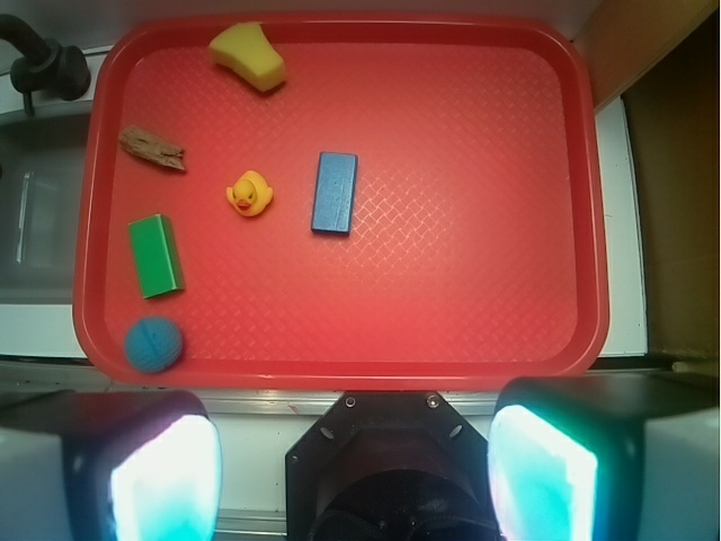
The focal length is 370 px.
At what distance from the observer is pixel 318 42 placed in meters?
0.32

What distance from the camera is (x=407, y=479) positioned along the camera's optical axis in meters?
0.20

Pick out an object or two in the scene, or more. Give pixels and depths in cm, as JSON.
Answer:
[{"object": "wood chip", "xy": [153, 149], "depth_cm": 29.9}]

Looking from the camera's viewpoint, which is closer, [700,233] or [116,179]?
[700,233]

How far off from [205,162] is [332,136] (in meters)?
0.11

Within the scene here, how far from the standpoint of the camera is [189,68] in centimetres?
31.6

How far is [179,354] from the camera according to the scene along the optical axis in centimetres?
27.8

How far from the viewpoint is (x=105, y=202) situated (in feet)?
0.99

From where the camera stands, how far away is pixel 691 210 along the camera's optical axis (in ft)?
0.82

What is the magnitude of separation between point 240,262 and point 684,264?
345 millimetres

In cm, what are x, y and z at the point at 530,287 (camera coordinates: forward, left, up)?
(29.4, -15.0, -1.0)

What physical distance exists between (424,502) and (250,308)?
18.3 cm

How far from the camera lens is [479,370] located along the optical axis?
11.09 inches

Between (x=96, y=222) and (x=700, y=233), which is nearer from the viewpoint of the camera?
(x=700, y=233)

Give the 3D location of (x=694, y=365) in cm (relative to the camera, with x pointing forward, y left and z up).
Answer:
(25.1, -26.4, -6.7)

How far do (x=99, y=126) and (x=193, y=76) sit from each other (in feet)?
0.30

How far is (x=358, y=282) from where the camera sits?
0.972 feet
